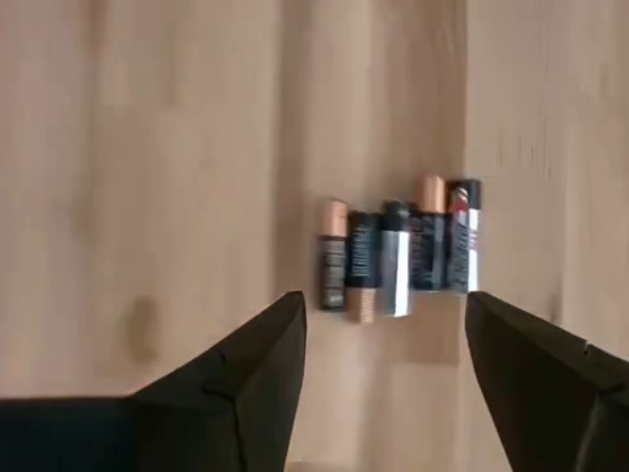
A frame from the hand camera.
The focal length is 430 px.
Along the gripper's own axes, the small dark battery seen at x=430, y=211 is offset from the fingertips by 21 mm right, 4 mm up and 73 mm forward.
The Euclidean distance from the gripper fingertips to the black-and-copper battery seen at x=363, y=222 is 72 mm.
